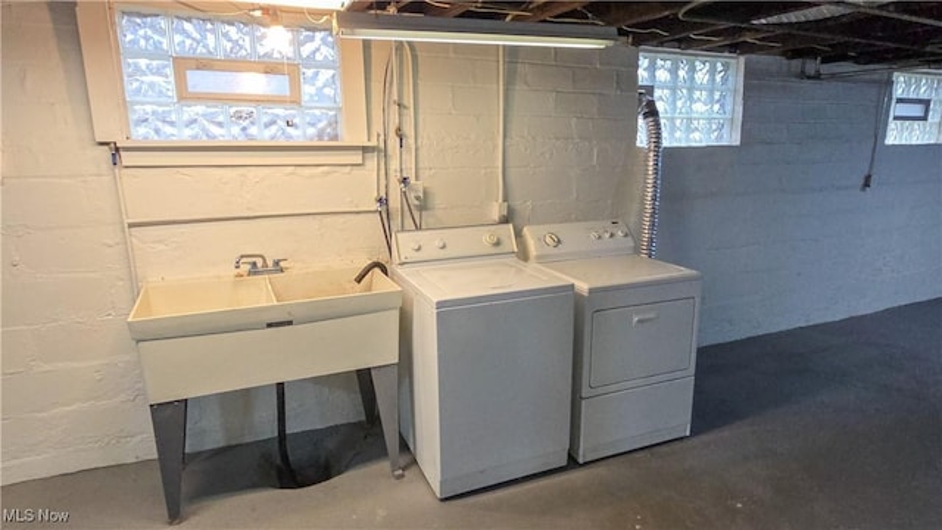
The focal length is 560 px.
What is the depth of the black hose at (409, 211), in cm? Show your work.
Edges: (402, 187), (417, 230)
Real span ≈ 21.6 cm
Span in the image = √((417 − 402)² + (230 − 187)²) = 46 px
Depth = focal length × real span ÷ span in the image = 560 × 21.6 ÷ 46 = 263.0 cm
